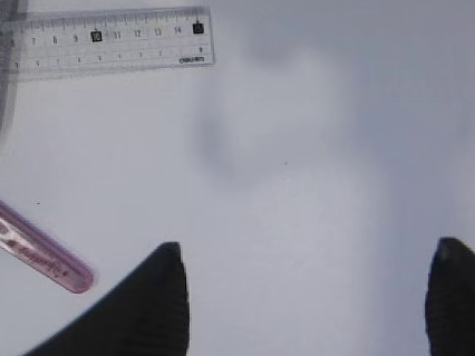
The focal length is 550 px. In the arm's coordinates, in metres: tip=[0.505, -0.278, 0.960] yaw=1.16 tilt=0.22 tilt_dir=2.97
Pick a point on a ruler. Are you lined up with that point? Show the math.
Ruler: at (46, 47)
Going straight down, the gripper lands at: (316, 121)
Offset right in the image ~ -0.138 m
Offset up in the image ~ 0.038 m
Image right, in the arm's axes = (cos(yaw), sin(yaw)) = (cos(1.16), sin(1.16)) = (0.399, 0.917)
Image up, in the arm's axes = (-sin(yaw), cos(yaw)) = (-0.917, 0.399)
Move = offset right * image right + offset up * image up = -0.138 * (0.399, 0.917) + 0.038 * (-0.917, 0.399) = (-0.090, -0.111) m
New position = tip + move = (0.505, -0.278) + (-0.090, -0.111) = (0.415, -0.389) m
Distance to move = sqrt((-0.090)**2 + (-0.111)**2) = 0.143 m
Lined up (within 0.02 m)? 0.143 >= 0.02, so no
